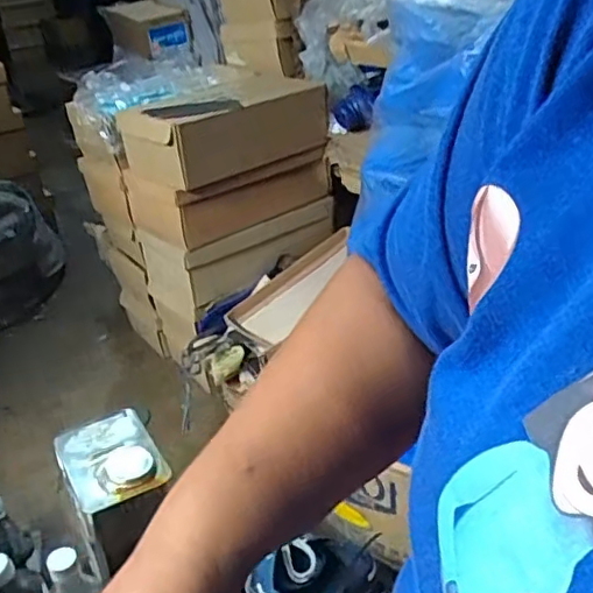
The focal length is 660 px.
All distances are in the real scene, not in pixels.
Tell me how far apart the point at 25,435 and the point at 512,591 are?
46.24 inches

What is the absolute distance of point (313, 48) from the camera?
3.882 ft

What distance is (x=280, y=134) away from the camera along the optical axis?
1.098 m

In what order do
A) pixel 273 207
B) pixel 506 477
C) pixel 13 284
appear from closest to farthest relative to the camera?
pixel 506 477 < pixel 273 207 < pixel 13 284

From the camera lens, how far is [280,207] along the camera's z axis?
1.162 m

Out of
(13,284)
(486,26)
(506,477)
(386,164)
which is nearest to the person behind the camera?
(506,477)

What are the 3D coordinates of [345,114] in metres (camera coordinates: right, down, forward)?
(0.082, -0.306, 1.132)

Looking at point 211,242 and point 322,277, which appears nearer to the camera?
point 211,242

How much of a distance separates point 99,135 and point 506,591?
1.070 metres

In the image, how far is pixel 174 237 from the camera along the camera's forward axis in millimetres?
1132

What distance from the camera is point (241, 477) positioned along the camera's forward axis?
288mm

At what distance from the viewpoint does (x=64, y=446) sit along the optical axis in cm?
80.3

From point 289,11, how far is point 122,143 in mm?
380

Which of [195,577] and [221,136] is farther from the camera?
[221,136]

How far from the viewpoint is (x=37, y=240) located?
5.124ft

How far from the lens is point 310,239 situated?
3.975 ft

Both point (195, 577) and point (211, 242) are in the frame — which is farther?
point (211, 242)

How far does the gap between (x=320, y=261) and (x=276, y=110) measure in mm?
287

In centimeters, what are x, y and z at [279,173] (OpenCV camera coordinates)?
(-3.0, -21.0, 113.6)

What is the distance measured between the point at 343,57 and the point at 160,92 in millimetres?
326

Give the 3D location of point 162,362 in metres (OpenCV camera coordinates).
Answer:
(-0.273, 0.136, 1.348)

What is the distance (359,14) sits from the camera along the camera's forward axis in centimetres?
98.6

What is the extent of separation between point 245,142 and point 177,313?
0.335m
